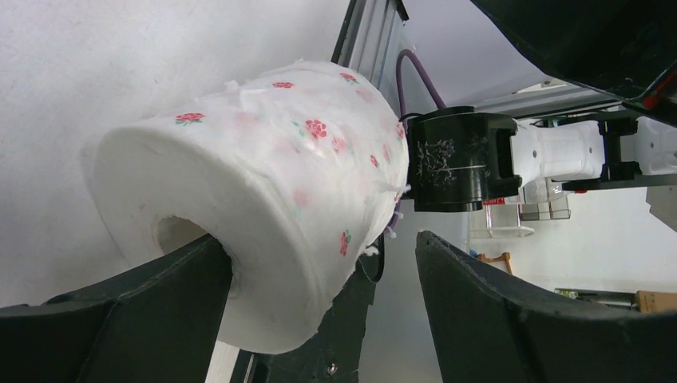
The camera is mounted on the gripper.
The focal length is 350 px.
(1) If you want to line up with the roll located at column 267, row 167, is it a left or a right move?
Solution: left
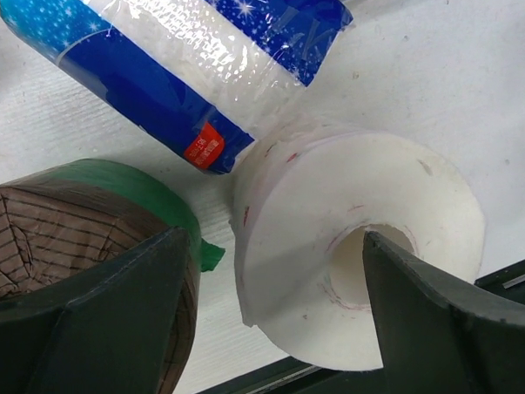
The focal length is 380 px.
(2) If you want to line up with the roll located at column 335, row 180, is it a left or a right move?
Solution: right
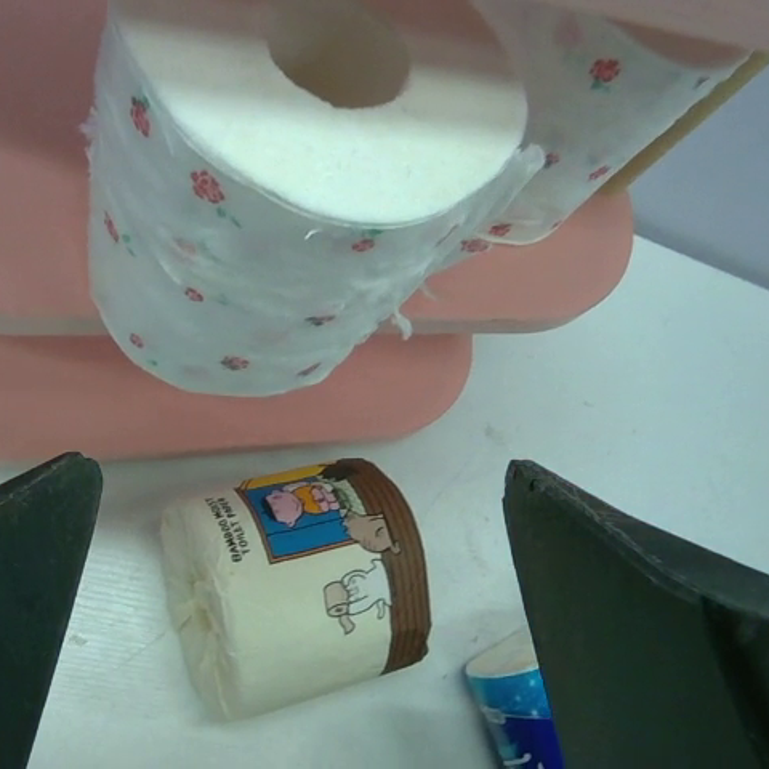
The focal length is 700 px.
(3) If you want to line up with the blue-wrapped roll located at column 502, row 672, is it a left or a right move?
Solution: right
